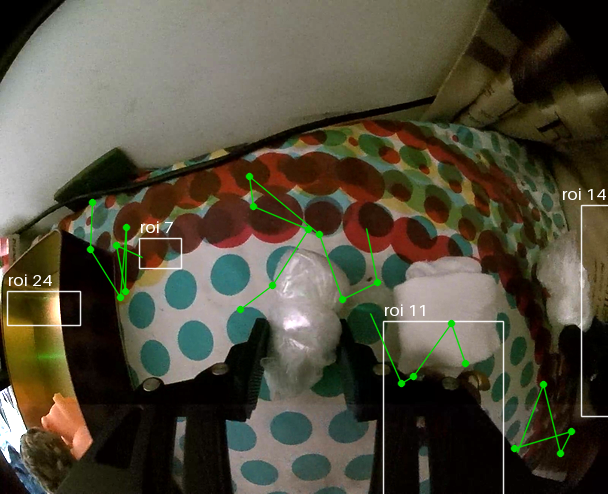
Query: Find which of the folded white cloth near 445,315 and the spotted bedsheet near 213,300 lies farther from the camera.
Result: spotted bedsheet
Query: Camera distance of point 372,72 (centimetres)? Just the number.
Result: 12.3
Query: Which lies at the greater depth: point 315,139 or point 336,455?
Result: point 315,139
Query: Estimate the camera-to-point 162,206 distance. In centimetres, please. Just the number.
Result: 14.4
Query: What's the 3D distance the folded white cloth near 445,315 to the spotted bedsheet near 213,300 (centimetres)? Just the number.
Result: 12.4
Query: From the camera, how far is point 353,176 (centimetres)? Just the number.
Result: 15.0
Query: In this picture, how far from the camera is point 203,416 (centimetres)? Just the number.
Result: 5.4
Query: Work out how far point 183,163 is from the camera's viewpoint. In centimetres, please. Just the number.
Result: 15.7
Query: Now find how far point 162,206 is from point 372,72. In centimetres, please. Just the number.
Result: 18.4
